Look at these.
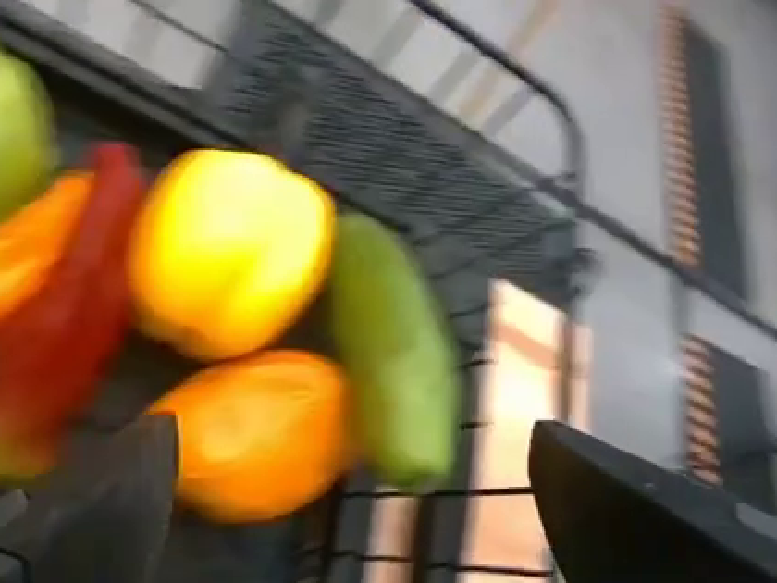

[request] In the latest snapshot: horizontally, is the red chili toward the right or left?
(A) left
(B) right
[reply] A
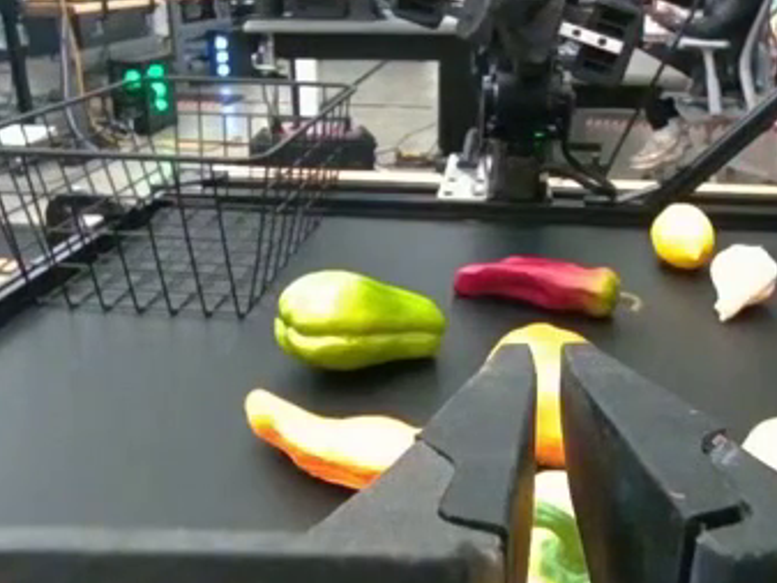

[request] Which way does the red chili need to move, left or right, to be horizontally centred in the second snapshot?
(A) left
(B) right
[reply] A
